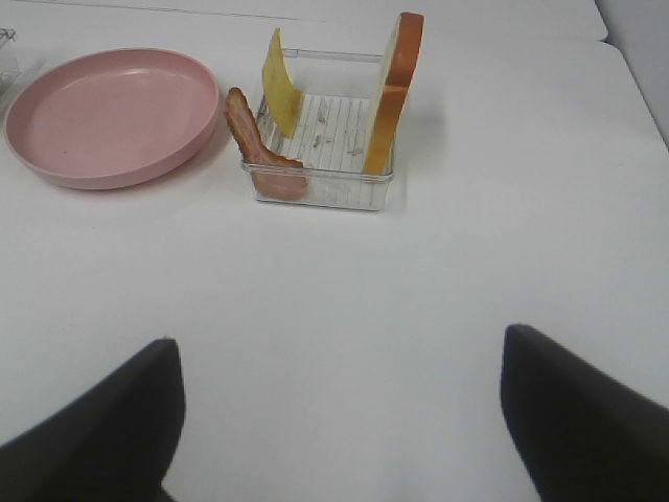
Point (x=367, y=388) and point (x=35, y=17): which is further from the camera?
point (x=35, y=17)
Compute the depth of point (x=591, y=295) in camera coordinates. Report lengths in meters. Digits only.
0.422
What's the range from the camera to point (x=652, y=73) (meters)? Digits only.
0.585
What is the true 3D distance from point (x=591, y=295) to point (x=463, y=195) (meters)? Digits only.
0.139
What's nearer the camera in this picture, point (x=123, y=131) or point (x=664, y=254)?
point (x=664, y=254)
How far does the camera sit from point (x=463, y=195) (meters)? Digits only.
0.492
